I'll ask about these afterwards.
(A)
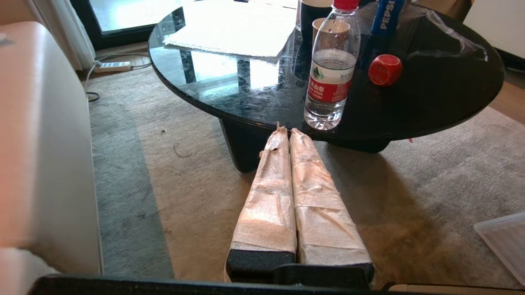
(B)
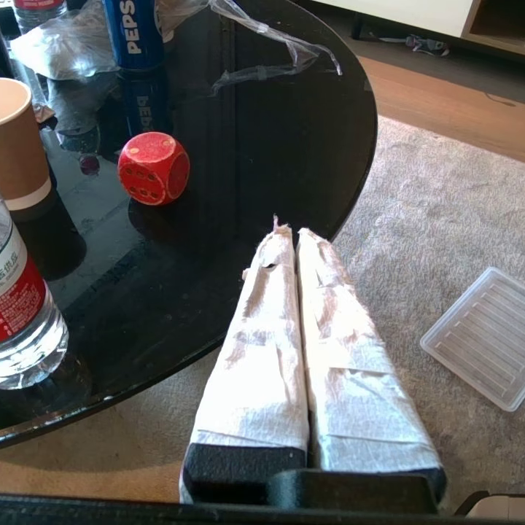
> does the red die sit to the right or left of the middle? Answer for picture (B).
Left.
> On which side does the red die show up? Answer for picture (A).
Right.
